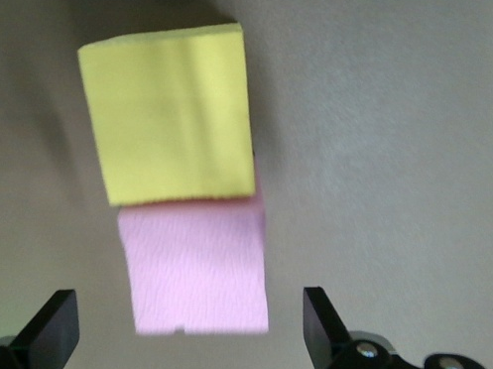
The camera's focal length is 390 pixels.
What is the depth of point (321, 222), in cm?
21.5
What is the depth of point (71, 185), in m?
0.21
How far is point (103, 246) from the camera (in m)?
0.23
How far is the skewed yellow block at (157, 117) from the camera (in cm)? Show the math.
Actual size ≈ 5.6 cm
Edges: (92, 123), (248, 109)
Size in the image = √((248 − 92)² + (123 − 109)²) = 157 px
Distance from the camera = focal length × actual size ÷ size in the image = 390 × 5.6 ÷ 157 = 13.9 cm
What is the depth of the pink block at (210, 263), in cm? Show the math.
Actual size ≈ 5.5 cm
Edges: (130, 277), (263, 255)
Size in the image = √((263 − 130)² + (277 − 255)²) = 135 px
Distance from the camera = focal length × actual size ÷ size in the image = 390 × 5.5 ÷ 135 = 15.9 cm
